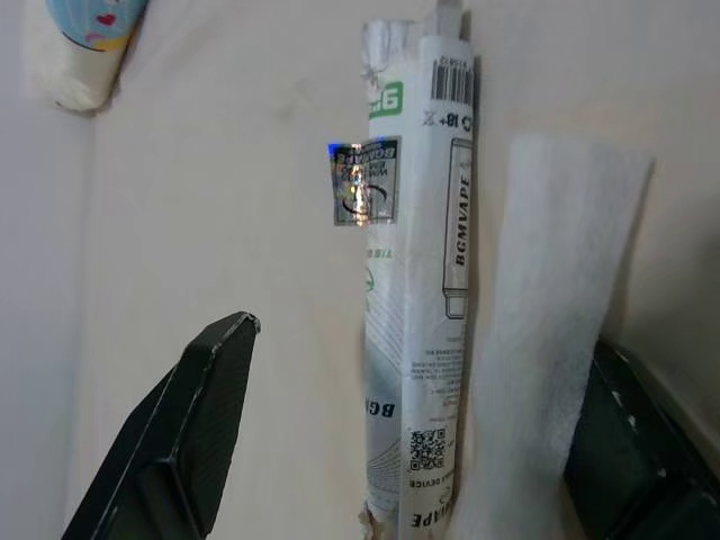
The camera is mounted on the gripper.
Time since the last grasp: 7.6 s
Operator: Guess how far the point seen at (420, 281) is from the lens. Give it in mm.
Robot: 106mm.
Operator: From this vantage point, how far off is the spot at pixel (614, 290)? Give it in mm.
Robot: 81mm.
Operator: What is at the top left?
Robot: It is a white tube with a blue printed design and a red heart.
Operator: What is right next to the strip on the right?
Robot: a flattened printed package
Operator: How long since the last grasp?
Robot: It has been 7.6 s since the last grasp.
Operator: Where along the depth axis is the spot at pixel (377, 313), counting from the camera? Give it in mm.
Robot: 109mm.
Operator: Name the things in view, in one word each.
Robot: packaging, strip, tube, gripper
